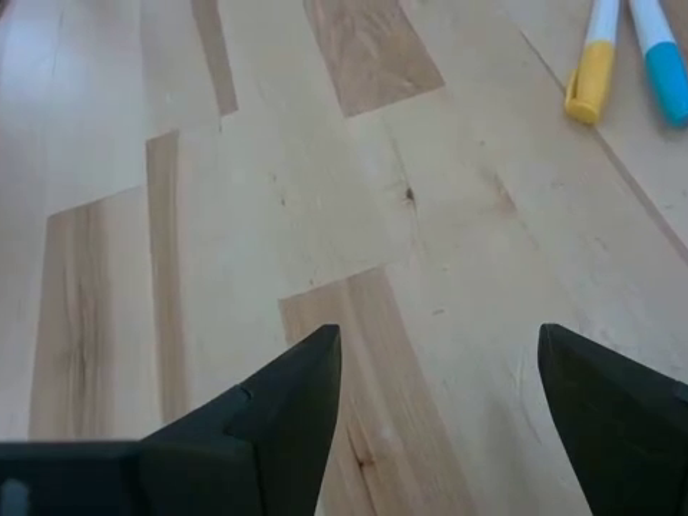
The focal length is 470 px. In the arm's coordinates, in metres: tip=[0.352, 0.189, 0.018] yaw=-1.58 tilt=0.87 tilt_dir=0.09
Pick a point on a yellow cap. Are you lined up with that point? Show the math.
Yellow cap: at (592, 75)
Going straight down, the gripper lands at: (445, 379)
Error right in the image ≈ 0.063 m
Error up in the image ≈ 0.115 m
Image right, in the arm's axes = (cos(yaw), sin(yaw)) = (cos(-1.58), sin(-1.58)) = (-0.009, -1.000)
Image up, in the arm's axes = (-sin(yaw), cos(yaw)) = (1.000, -0.009)
Move = error right × image right + error up × image up = 0.063 × (-0.009, -1.000) + 0.115 × (1.000, -0.009) = (0.114, -0.064) m
New position = tip + move = (0.352, 0.189) + (0.114, -0.064) = (0.466, 0.125) m
Length of the move = √(0.114² + (-0.064)²) = 0.131 m
Lined up (within 0.02 m)? 0.131 ≥ 0.02, so no
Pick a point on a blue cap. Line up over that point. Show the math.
Blue cap: at (667, 72)
Going straight down, the gripper lands at: (445, 379)
Error right in the image ≈ 0.090 m
Error up in the image ≈ 0.112 m
Image right, in the arm's axes = (cos(yaw), sin(yaw)) = (cos(-1.58), sin(-1.58)) = (-0.009, -1.000)
Image up, in the arm's axes = (-sin(yaw), cos(yaw)) = (1.000, -0.009)
Move = error right × image right + error up × image up = 0.090 × (-0.009, -1.000) + 0.112 × (1.000, -0.009) = (0.111, -0.091) m
New position = tip + move = (0.352, 0.189) + (0.111, -0.091) = (0.463, 0.098) m
Length of the move = √(0.111² + (-0.091)²) = 0.144 m
Lined up before moving (within 0.02 m)? 0.144 ≥ 0.02, so no
